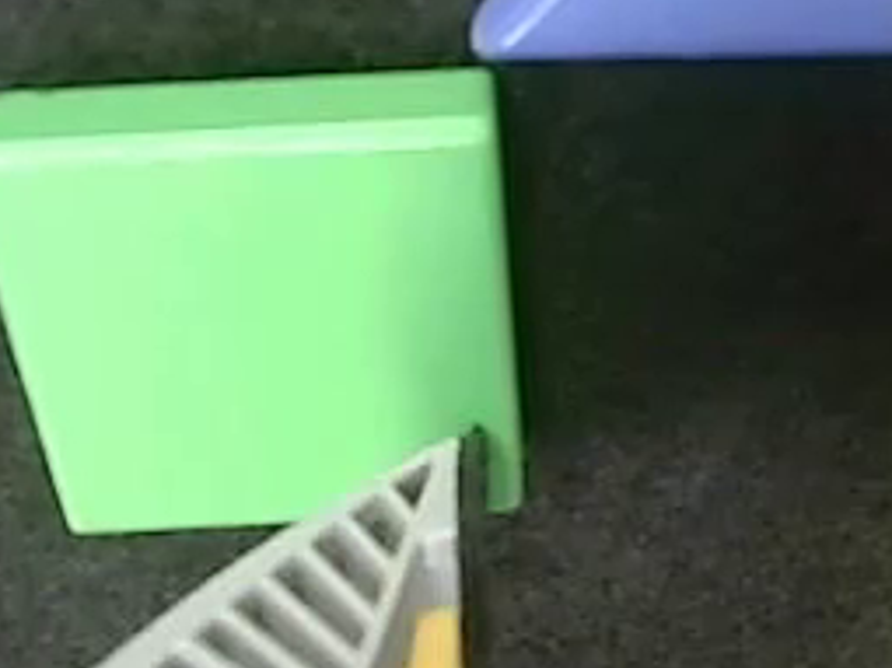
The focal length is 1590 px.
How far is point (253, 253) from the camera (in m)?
0.108
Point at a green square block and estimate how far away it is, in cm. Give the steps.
Pixel: (253, 295)
Opposite edges: (5, 317), (504, 281)
Apparent size = sqrt((504 - 5)**2 + (317 - 281)**2) = 500 px
Actual size ~ 3.5 cm
Depth = focal length * actual size / apparent size = 1590 * 3.5 / 500 = 11.1 cm
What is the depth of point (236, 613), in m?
0.099
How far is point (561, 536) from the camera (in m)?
0.133
